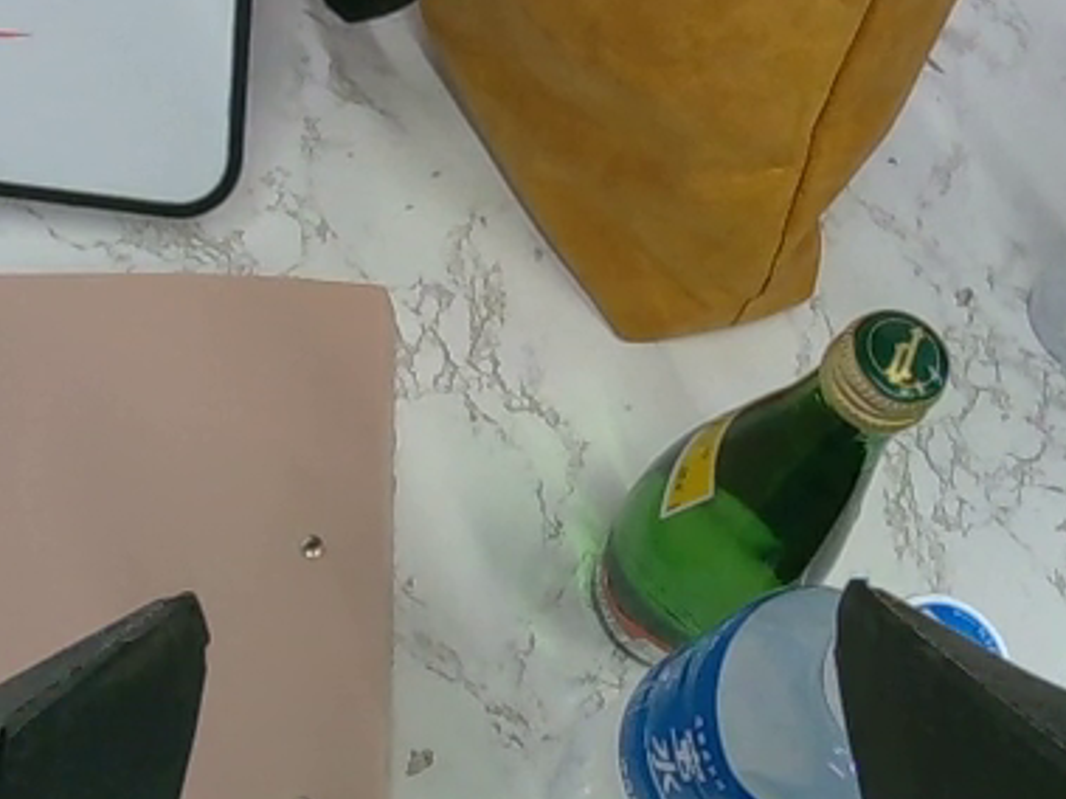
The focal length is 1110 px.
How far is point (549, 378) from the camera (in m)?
0.46
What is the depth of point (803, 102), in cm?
36.9
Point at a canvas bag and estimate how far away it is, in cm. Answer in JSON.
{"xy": [690, 1], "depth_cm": 35.0}
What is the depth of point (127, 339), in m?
0.40
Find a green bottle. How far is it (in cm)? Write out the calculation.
Location: (746, 507)
Endpoints: (725, 413), (828, 567)
Apparent size = √((828 - 725)² + (567 - 413)²) = 185 px
Physical size ≈ 5.5 cm
Distance = focal length × physical size / apparent size = 1110 × 5.5 / 185 = 33.0 cm
